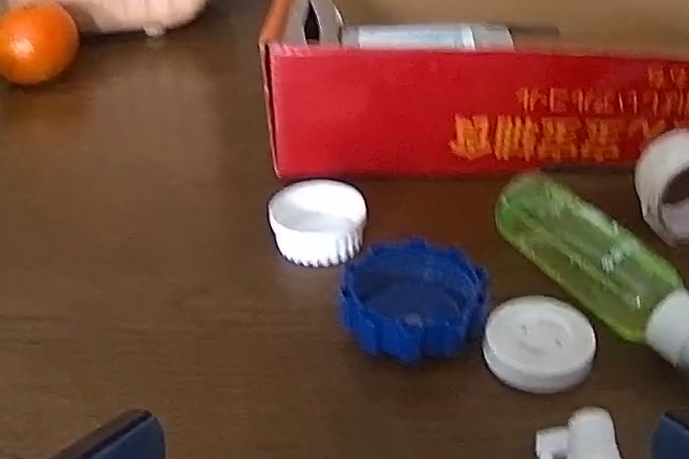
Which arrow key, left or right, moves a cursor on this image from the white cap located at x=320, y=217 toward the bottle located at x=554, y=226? Right.
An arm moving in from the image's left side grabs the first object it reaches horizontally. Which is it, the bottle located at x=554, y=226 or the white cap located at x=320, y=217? The white cap.
